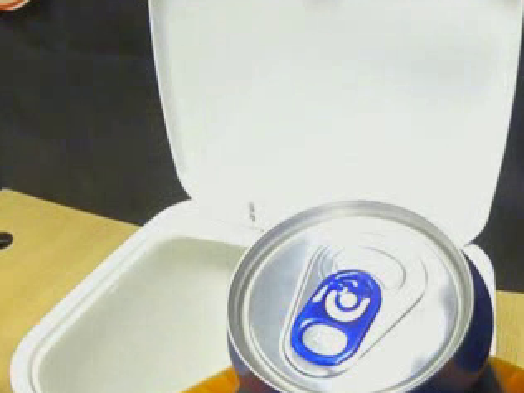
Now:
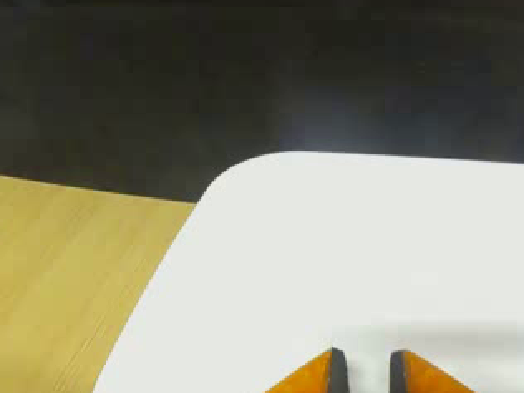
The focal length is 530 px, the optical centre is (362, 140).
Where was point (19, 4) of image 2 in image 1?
[50, 46]
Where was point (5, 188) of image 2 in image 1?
[30, 207]
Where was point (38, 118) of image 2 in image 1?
[64, 147]
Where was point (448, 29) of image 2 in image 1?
hidden
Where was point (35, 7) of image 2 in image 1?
[65, 51]
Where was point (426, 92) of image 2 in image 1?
hidden
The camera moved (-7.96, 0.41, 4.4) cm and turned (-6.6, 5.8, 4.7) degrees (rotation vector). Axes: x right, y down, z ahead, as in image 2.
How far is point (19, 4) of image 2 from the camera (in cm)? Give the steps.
Same point in image 1: (50, 46)
Lens distortion: too large to triangulate
Depth by eye ~ 42.4 cm
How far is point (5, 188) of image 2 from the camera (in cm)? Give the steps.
Same point in image 1: (30, 207)
Lens distortion: too large to triangulate
Depth by eye ~ 64.0 cm
